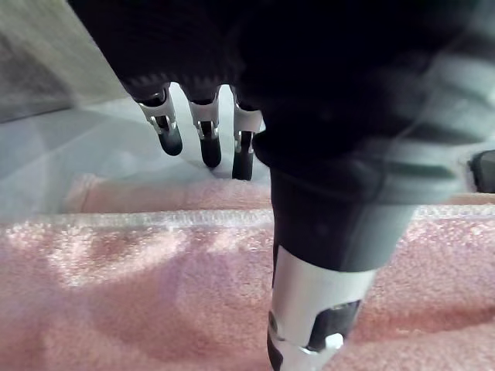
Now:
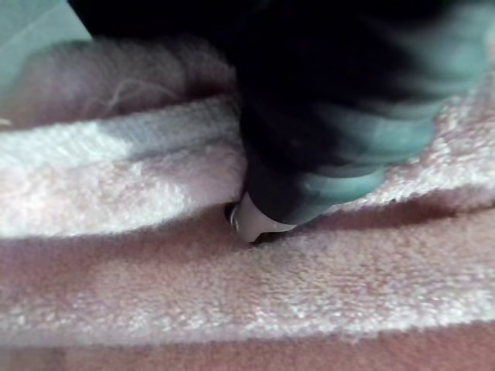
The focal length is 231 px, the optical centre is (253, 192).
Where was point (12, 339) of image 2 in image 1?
out of view
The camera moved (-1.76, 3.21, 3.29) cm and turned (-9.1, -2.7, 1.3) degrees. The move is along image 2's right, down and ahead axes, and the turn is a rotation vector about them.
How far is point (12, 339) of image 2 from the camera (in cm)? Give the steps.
Match in image 1: out of view, so can't triangulate
Depth ≈ 8.7 cm
